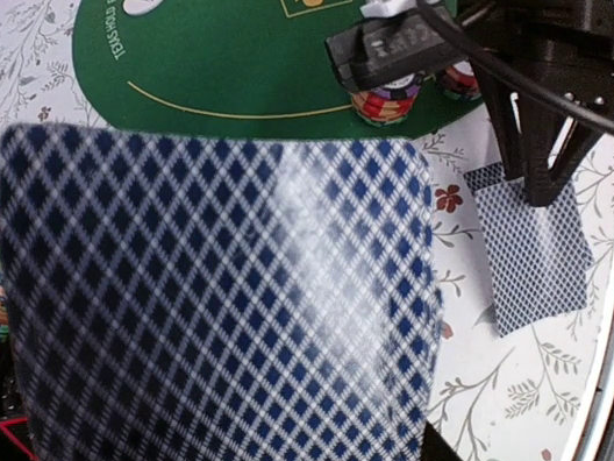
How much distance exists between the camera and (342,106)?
25.4 centimetres

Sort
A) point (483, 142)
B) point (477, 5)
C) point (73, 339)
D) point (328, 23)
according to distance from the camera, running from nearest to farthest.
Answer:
1. point (73, 339)
2. point (477, 5)
3. point (483, 142)
4. point (328, 23)

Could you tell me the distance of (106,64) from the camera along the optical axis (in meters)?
0.302

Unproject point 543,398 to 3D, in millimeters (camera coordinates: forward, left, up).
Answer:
(190, -138, -99)

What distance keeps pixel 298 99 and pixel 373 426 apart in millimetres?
237

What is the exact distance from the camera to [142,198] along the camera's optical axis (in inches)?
1.72

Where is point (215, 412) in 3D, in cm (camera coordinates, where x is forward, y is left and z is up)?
(4.9, 1.2, -2.5)

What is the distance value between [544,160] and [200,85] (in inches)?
9.31

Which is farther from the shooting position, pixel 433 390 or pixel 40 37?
pixel 40 37

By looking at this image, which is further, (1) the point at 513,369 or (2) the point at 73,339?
(1) the point at 513,369

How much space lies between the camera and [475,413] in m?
0.194

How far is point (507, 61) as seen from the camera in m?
0.151

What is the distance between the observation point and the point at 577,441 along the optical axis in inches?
7.57

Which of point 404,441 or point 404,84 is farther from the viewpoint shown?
point 404,84

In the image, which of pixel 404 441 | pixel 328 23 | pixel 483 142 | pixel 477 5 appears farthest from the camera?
pixel 328 23

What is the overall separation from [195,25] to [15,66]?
0.237 m

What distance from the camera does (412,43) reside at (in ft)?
0.417

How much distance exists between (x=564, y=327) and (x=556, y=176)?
92 mm

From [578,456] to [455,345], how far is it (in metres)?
0.131

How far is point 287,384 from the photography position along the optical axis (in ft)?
0.173

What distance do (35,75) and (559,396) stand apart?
1.703ft

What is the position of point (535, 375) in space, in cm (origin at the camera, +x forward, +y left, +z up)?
(19.4, -13.3, -8.5)

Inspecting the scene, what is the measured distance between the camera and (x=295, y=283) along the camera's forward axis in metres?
0.053
